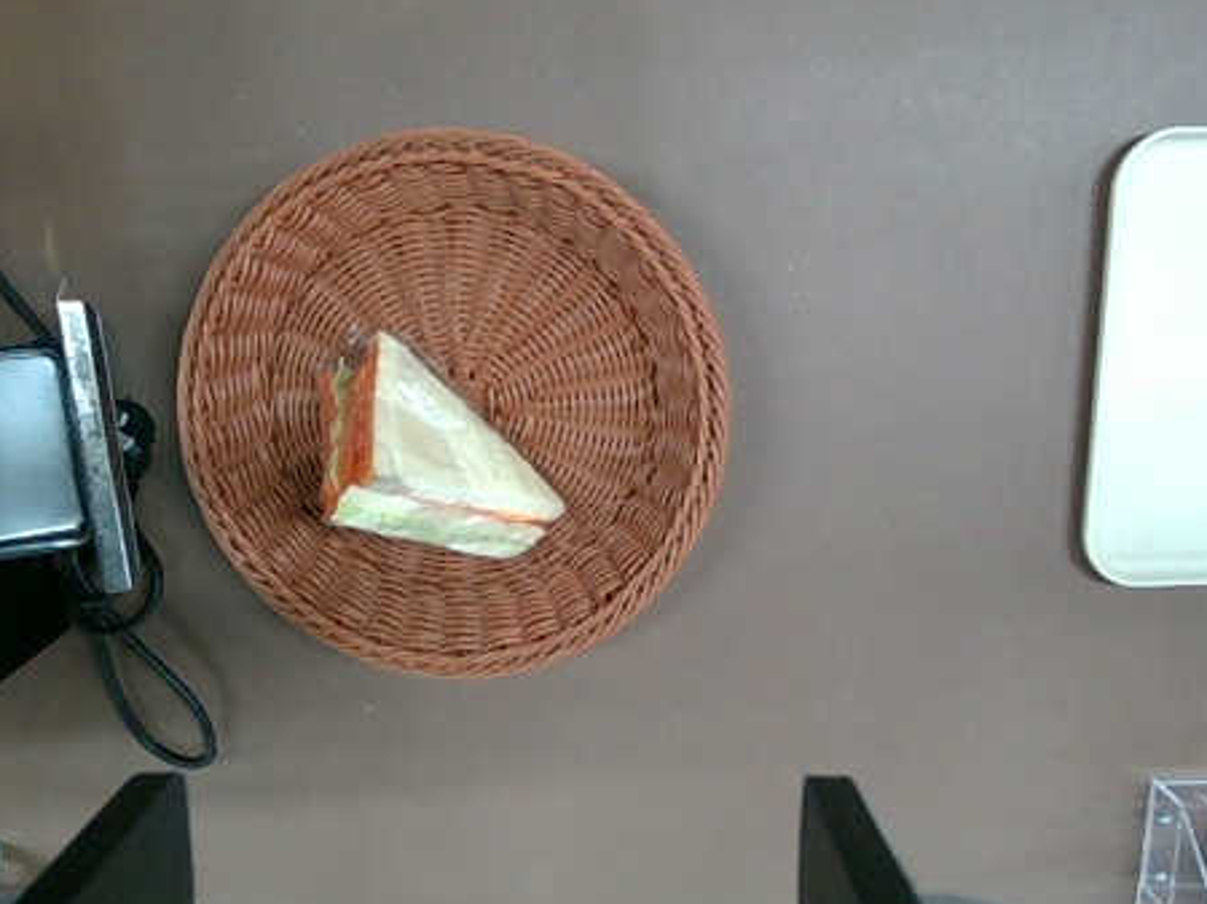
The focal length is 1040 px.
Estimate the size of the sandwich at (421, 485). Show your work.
Real size ≈ 12.8 cm
Edge pixels: (324, 392), (495, 556)
Size in pixels = √((495 − 324)² + (556 − 392)²) = 237 px
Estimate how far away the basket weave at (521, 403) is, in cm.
54.8
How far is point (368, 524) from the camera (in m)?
0.498
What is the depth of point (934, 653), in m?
0.639
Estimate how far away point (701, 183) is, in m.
0.581
